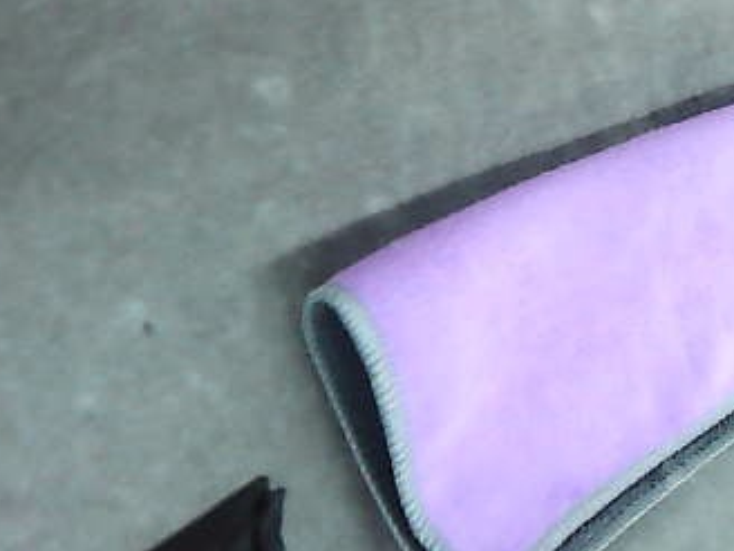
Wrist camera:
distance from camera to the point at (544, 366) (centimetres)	30
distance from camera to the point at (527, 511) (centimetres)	29
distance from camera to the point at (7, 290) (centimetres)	24
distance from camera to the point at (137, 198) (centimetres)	26
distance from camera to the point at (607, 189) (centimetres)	32
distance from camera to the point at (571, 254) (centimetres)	31
